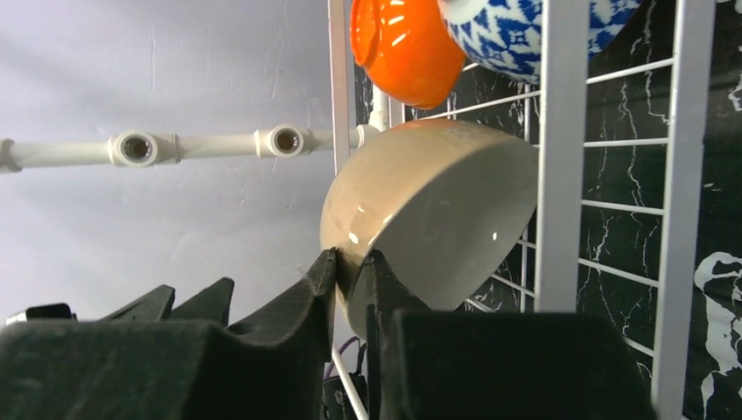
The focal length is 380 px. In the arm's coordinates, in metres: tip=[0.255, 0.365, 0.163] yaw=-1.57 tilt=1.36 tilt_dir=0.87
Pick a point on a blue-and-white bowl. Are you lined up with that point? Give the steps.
Blue-and-white bowl: pixel (493, 26)
Spot straight below the gripper: (637, 231)
Error right in the picture ≈ -0.006 m
Error up in the picture ≈ 0.091 m
Picture right, in the arm's axes = (cos(yaw), sin(yaw)) = (cos(-1.57), sin(-1.57)) = (0.001, -1.000)
Picture up, in the arm's axes = (-sin(yaw), cos(yaw)) = (1.000, 0.001)
Move = error right × picture right + error up × picture up = -0.006 × (0.001, -1.000) + 0.091 × (1.000, 0.001) = (0.091, 0.006) m
New position = tip + move = (0.255, 0.365) + (0.091, 0.006) = (0.346, 0.371) m
Length of the move = √(0.091² + 0.006²) = 0.091 m
Lined up (within 0.02 m)? 0.091 ≥ 0.02, so no
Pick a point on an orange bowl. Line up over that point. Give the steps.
Orange bowl: pixel (410, 57)
Spot straight below the gripper: (637, 231)
Error right in the picture ≈ -0.105 m
Error up in the picture ≈ 0.099 m
Picture right, in the arm's axes = (cos(yaw), sin(yaw)) = (cos(-1.57), sin(-1.57)) = (0.001, -1.000)
Picture up, in the arm's axes = (-sin(yaw), cos(yaw)) = (1.000, 0.001)
Move = error right × picture right + error up × picture up = -0.105 × (0.001, -1.000) + 0.099 × (1.000, 0.001) = (0.099, 0.105) m
New position = tip + move = (0.255, 0.365) + (0.099, 0.105) = (0.354, 0.470) m
Length of the move = √(0.099² + 0.105²) = 0.144 m
Lined up to begin with (within 0.02 m)? 0.144 ≥ 0.02, so no
